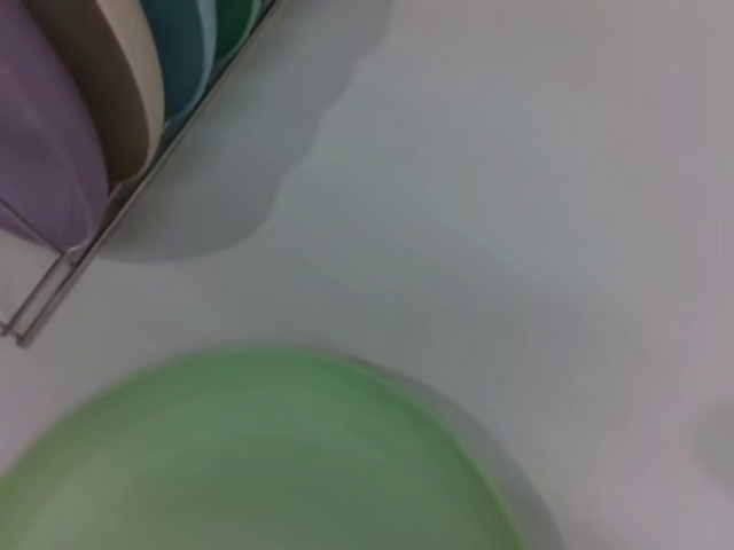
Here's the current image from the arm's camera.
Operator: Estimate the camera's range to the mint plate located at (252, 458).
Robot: The depth is 24.2cm.
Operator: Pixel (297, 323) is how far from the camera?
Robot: 26.9cm from the camera.
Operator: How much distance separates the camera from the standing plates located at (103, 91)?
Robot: Its depth is about 22.9cm.
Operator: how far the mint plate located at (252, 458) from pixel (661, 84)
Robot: Somewhere around 22.6cm.
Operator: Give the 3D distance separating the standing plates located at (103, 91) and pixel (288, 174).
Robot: About 9.3cm apart.
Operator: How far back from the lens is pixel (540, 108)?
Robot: Looks like 30.2cm.
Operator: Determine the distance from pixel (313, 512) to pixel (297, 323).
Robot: Best guess: 7.1cm.
